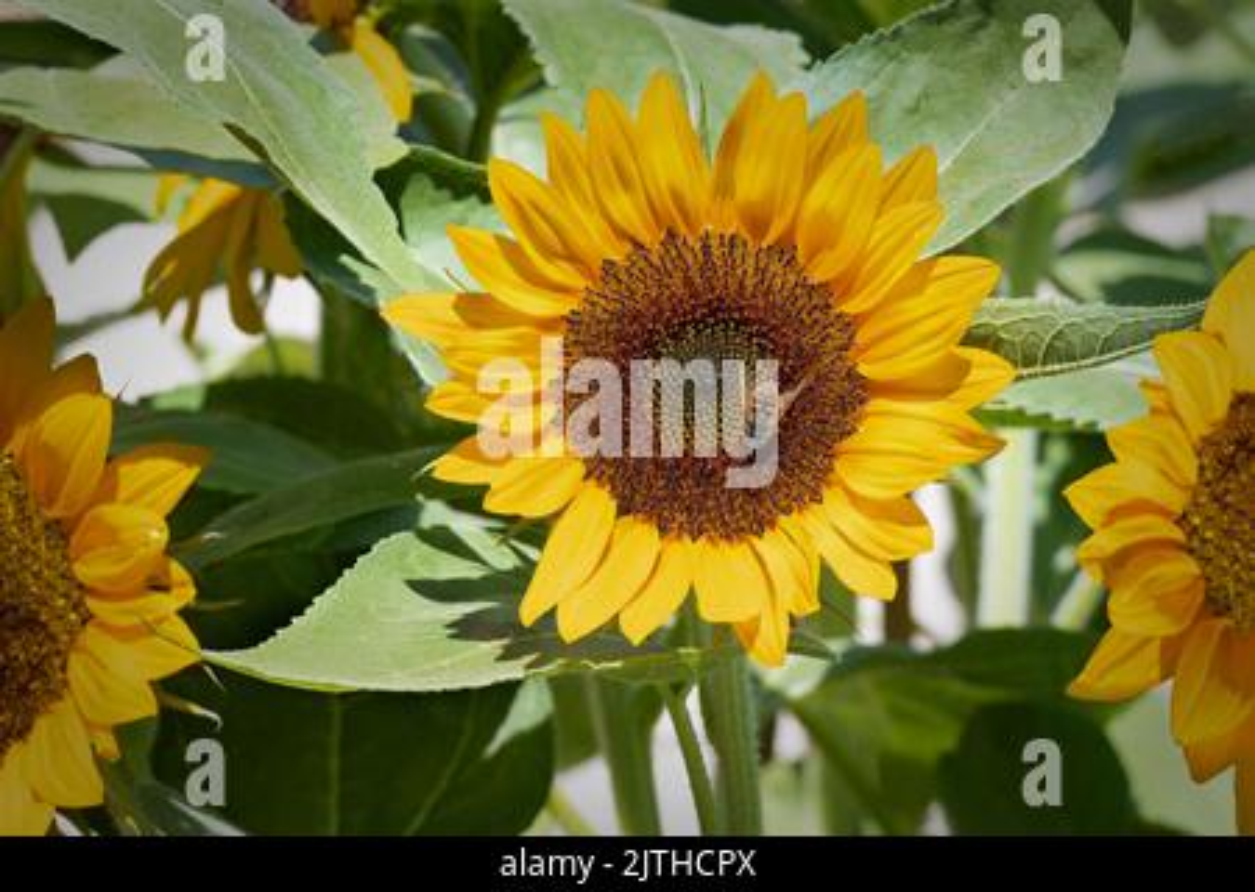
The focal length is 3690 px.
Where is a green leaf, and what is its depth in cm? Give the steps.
Location: (442, 628)
Endpoints: (207, 656), (720, 650)
Apparent size = √((720 - 207)² + (656 - 650)²) = 513 px
Actual size ≈ 11.8 cm
Depth = focal length × actual size / apparent size = 3690 × 11.8 / 513 = 84.9 cm
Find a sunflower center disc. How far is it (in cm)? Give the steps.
Location: (720, 333)
Endpoints: (684, 238), (759, 533)
Apparent size = √((759 - 684)² + (533 - 238)²) = 304 px
Actual size ≈ 7.0 cm
Depth = focal length × actual size / apparent size = 3690 × 7.0 / 304 = 85.0 cm
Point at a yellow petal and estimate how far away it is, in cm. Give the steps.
Location: (570, 553)
Endpoints: (528, 623), (603, 491)
Apparent size = √((603 - 528)² + (623 - 491)²) = 152 px
Actual size ≈ 3.4 cm
Depth = focal length × actual size / apparent size = 3690 × 3.4 / 152 = 82.5 cm
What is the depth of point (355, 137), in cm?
88.5
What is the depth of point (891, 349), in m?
0.829
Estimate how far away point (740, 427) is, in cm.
84.7
